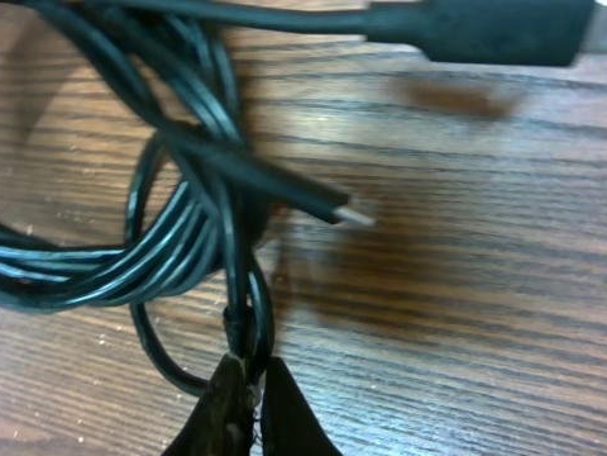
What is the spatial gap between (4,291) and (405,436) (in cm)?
12.5

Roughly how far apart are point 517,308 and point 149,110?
0.350 ft

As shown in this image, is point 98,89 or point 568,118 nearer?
point 568,118

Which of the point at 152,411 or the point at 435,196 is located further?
the point at 152,411

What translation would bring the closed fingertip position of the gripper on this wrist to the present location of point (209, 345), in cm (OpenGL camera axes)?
(-2.1, -0.3, -3.5)

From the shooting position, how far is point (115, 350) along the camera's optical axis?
138mm

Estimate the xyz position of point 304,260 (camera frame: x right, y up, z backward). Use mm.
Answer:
(0, -9, -120)

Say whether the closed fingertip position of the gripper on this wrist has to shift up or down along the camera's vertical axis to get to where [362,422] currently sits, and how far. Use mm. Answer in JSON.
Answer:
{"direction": "down", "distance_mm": 22}

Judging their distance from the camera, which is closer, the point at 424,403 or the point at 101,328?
the point at 424,403

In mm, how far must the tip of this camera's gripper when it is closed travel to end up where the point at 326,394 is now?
36

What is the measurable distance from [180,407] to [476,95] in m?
0.129

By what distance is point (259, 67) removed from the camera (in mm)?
116

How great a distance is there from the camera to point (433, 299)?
11.3 centimetres

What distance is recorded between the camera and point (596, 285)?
0.105m

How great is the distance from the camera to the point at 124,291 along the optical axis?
0.367 ft

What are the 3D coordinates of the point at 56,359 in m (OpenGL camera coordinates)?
(-0.092, -0.049, -0.144)

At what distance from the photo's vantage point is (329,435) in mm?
124

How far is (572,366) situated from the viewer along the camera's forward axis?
10.8 centimetres

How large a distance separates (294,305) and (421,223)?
43 millimetres

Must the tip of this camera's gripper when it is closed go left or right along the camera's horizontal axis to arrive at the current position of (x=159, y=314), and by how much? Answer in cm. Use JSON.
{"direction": "left", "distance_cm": 3.8}

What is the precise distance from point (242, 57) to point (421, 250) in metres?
0.074

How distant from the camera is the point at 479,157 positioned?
0.107 meters

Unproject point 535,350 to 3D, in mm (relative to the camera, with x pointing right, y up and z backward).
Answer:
(58, -31, -109)

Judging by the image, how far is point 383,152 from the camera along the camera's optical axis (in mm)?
112

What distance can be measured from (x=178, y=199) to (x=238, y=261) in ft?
0.083
